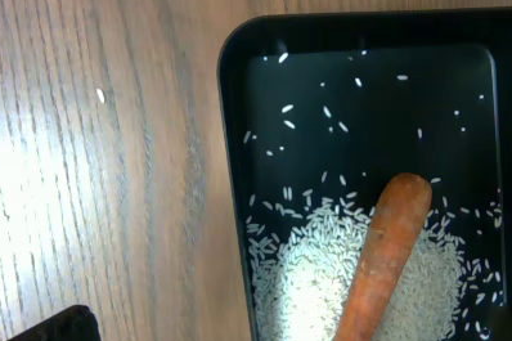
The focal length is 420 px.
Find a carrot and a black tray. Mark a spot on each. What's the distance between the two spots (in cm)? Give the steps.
Carrot: at (404, 203), depth ≈ 22.2 cm
Black tray: at (477, 57), depth ≈ 25.6 cm
Offset across the image ≈ 10.4 cm
Depth offset = 25.6 - 22.2 = 3.4 cm
Distance = √(offset across the image² + depth offset²) = √(10.4² + 3.4²) = 10.9 cm
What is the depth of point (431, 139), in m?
0.253
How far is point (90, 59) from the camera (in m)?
0.208
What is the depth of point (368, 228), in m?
0.236
